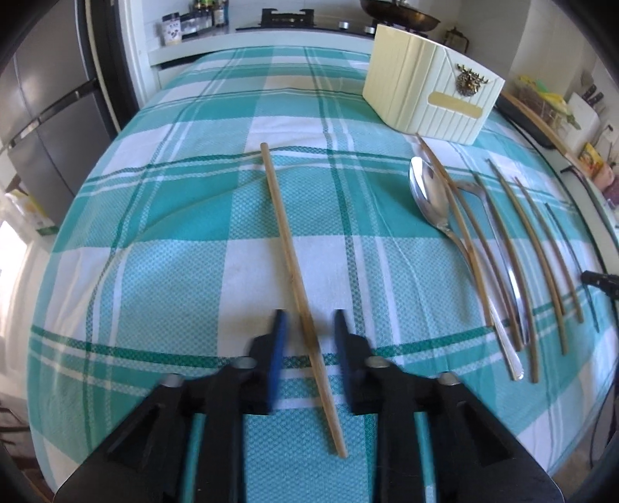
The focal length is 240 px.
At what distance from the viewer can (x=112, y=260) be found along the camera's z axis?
0.434 ft

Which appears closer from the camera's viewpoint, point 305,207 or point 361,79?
point 305,207

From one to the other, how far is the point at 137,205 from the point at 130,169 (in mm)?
64

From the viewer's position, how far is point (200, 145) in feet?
0.661

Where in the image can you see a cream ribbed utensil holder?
(429, 93)

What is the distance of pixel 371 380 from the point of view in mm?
74

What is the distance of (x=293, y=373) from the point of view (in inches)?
4.46

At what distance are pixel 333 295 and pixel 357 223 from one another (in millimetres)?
57

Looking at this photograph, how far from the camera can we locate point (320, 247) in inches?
6.02

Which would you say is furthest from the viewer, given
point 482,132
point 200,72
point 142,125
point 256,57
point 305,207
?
point 256,57

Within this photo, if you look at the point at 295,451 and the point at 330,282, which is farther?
the point at 330,282

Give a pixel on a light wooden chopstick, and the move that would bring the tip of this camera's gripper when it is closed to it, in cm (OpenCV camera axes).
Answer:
(294, 267), offset (-0.8, -2.8, 1.4)

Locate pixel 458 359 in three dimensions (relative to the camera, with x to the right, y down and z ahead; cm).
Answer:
(9.6, 6.6, 12.0)

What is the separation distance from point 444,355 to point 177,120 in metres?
0.354

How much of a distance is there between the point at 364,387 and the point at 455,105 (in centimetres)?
30.7

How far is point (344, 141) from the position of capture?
0.217 m

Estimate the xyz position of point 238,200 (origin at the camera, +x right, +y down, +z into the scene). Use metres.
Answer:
(-0.050, -0.041, 0.167)

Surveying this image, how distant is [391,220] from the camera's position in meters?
0.170

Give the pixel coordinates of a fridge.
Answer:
(42, 116)

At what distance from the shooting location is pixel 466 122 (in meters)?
0.225
